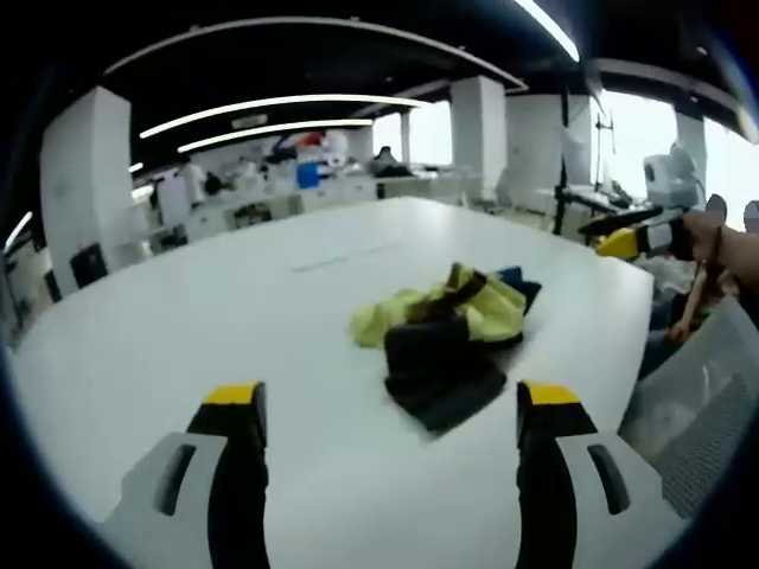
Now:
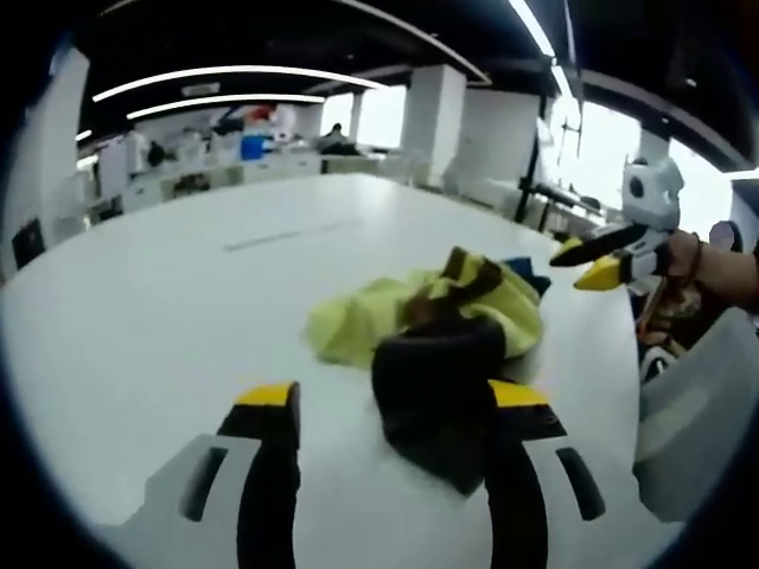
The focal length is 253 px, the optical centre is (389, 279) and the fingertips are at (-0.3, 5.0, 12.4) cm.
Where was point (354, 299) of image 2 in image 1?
[380, 304]
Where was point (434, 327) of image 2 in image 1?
[425, 319]
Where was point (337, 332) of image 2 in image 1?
[367, 326]
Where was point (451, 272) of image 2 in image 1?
[451, 282]
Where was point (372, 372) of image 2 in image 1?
[386, 351]
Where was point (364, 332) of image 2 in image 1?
[385, 325]
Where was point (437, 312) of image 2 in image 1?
[431, 309]
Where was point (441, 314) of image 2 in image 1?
[435, 311]
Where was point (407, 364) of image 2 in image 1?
[402, 340]
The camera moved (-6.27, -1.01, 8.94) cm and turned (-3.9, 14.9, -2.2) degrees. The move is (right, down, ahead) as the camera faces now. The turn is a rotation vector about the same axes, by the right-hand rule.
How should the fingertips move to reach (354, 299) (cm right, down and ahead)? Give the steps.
Match in image 1: (380, 304)
Lens distortion: small
With the camera's turn undone = (380, 304) rotated by (3.9, -14.9, 2.2) degrees = (311, 286)
Disparity in x = 311 - 354 = -43 px
Pixels from centre = 311 - 389 = -78 px
Depth = (focal length * move right - pixels from centre * move ahead) / disparity = (253 * (-6.27) - (-78) * 8.94) / (-43) = (-1586.31 - (-697.32)) / (-43) = -888.99 / (-43) = 20.7 cm
Right of the camera = (x - centre x) * depth / focal length = (354 - 389) * 20.7 / 253 = -2.9 cm
Down from the camera = (y - centre y) * depth / focal length = (299 - 279) * 20.7 / 253 = 1.6 cm
From the fingertips = (right, down, depth) - fingertips = (-2.9, 1.6, 20.7) - (-0.3, 5.0, 12.4) = (-2.6, -3.4, 8.3) cm
Between the fingers? no
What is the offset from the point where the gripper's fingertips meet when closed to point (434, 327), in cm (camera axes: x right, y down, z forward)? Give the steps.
Match in image 1: (425, 319)
Lens distortion: small
With the camera's turn undone = (425, 319) rotated by (3.9, -14.9, 2.2) degrees = (358, 301)
Disparity in x = 358 - 434 = -76 px
Pixels from centre = 358 - 389 = -31 px
Depth = (focal length * move right - pixels from centre * move ahead) / disparity = (253 * (-6.27) - (-31) * 8.94) / (-76) = (-1586.31 - (-277.14)) / (-76) = -1309.17 / (-76) = 17.2 cm
Right of the camera ≈ 3.2 cm
Down from the camera ≈ 3.4 cm
From the fingertips = (right, down, depth) - fingertips = (3.2, 3.4, 17.2) - (-0.3, 5.0, 12.4) = (3.5, -1.6, 4.8) cm
Between the fingers? no
